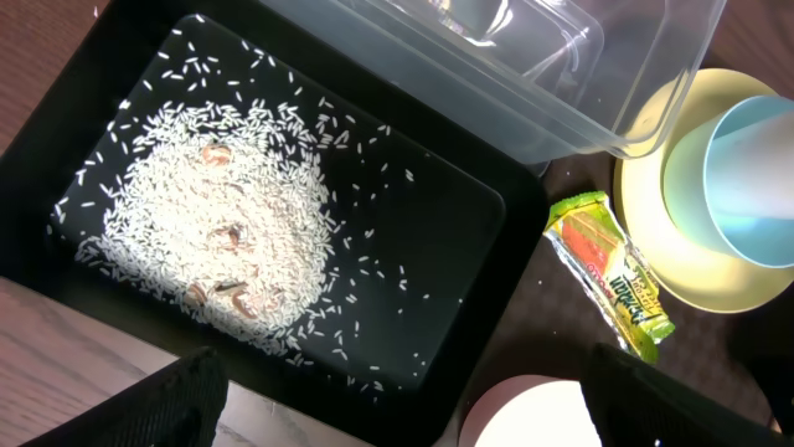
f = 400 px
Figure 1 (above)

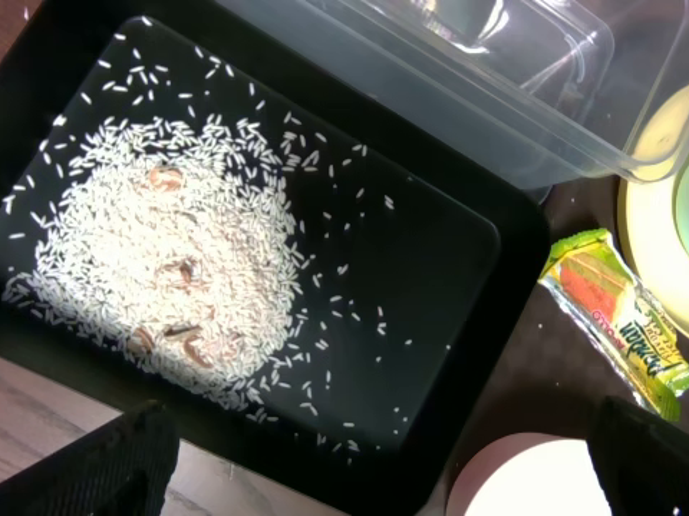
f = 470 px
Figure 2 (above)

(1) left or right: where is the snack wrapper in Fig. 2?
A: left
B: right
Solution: B
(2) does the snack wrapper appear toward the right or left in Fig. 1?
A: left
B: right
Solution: B
